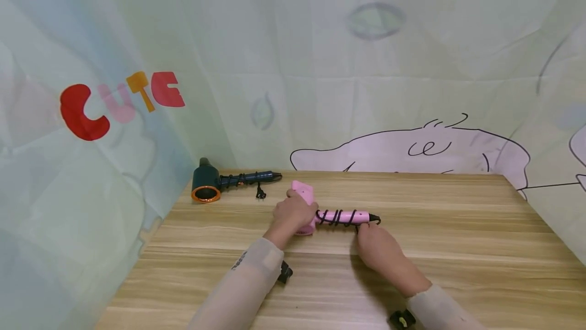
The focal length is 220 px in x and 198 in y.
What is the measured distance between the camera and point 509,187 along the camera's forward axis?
665 mm

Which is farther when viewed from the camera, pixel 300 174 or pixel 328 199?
pixel 300 174

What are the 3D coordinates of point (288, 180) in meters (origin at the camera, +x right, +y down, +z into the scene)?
(-0.042, 0.052, 0.704)

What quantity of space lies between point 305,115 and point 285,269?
40.6cm

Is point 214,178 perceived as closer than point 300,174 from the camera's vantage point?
Yes

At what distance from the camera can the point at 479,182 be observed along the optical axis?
0.68 meters

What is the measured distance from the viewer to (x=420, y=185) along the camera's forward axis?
2.218 feet

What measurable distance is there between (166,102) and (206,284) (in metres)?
0.49

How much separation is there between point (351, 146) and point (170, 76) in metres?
0.51

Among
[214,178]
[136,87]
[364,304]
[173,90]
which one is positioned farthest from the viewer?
[214,178]

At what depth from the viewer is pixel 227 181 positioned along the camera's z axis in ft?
2.15

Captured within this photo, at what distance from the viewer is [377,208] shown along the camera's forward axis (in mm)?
613

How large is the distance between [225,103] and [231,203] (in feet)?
1.00

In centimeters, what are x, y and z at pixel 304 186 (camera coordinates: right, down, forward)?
(0.6, 6.6, 62.0)

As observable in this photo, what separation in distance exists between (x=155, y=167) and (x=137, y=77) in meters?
0.23

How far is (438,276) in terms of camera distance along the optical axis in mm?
479

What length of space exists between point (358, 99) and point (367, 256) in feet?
1.30

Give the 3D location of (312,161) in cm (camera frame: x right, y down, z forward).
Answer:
(3.4, -1.4, 71.5)

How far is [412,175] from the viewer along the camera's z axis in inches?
28.28

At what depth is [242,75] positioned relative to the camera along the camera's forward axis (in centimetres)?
53.4

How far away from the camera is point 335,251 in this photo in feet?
1.73

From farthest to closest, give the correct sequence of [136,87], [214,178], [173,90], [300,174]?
[300,174] → [214,178] → [173,90] → [136,87]

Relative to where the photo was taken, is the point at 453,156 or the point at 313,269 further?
the point at 453,156
